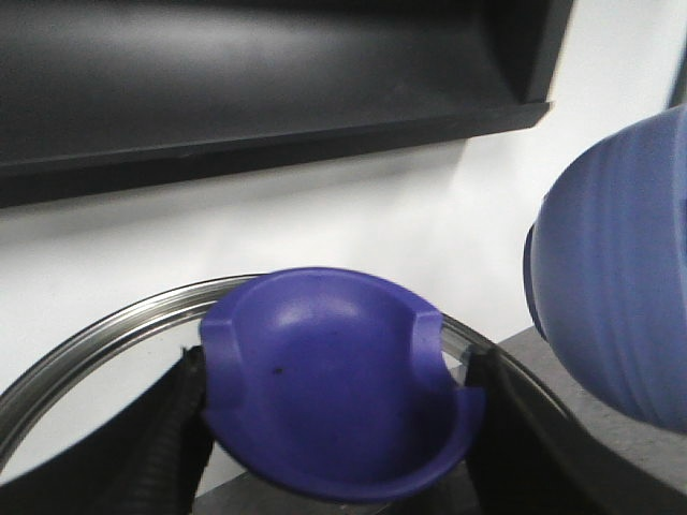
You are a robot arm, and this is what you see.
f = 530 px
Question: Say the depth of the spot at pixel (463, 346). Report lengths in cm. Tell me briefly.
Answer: Depth: 19.3 cm.

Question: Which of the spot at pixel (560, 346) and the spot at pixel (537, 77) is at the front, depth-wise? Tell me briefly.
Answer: The spot at pixel (560, 346) sits closer.

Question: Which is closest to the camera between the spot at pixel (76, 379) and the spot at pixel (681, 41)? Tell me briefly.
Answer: It looks like the spot at pixel (76, 379) is nearer.

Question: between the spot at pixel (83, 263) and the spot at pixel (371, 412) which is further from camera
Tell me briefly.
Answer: The more distant is the spot at pixel (83, 263).

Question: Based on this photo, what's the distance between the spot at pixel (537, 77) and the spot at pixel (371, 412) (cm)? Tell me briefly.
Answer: 37.6 cm

